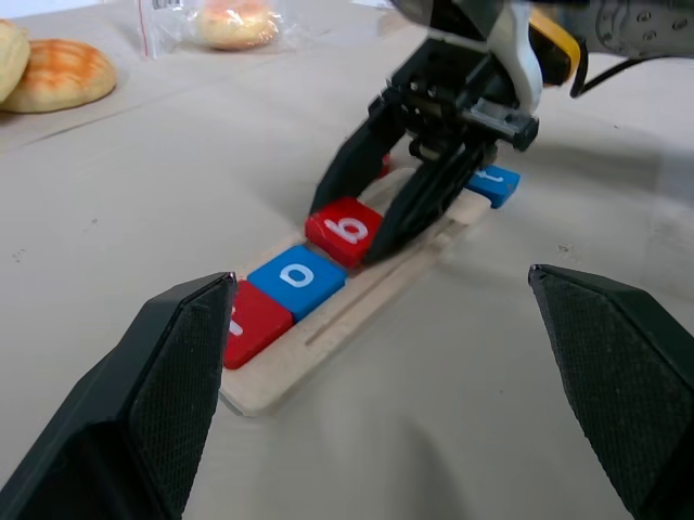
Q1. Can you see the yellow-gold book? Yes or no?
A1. No.

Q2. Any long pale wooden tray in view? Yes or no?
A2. Yes.

